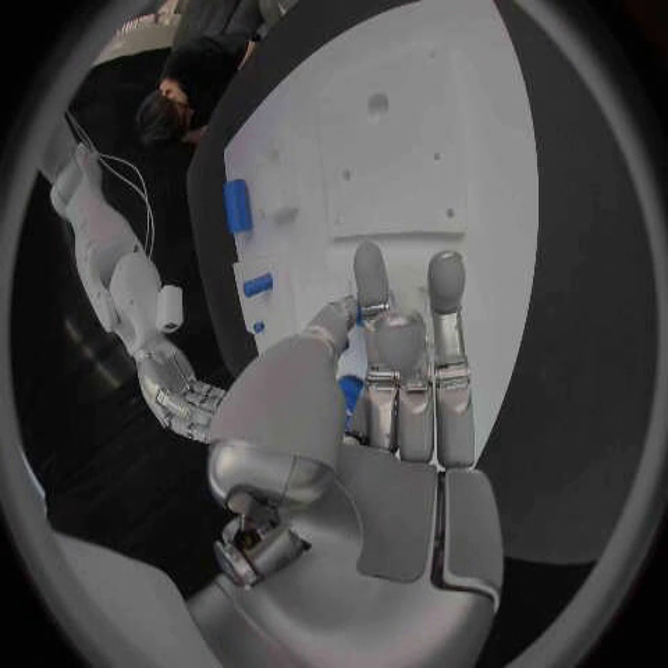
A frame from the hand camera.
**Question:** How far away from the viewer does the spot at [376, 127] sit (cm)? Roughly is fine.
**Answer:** 11 centimetres or so.

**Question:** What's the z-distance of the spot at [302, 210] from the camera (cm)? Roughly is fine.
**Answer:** Roughly 18 centimetres from the viewpoint.

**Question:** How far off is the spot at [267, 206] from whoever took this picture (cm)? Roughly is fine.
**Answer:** That's 18 centimetres.

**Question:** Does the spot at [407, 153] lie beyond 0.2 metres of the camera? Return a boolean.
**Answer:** False

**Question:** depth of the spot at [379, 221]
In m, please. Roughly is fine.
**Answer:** Close to 0.13 metres.

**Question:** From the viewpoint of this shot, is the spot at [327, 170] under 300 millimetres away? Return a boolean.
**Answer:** True

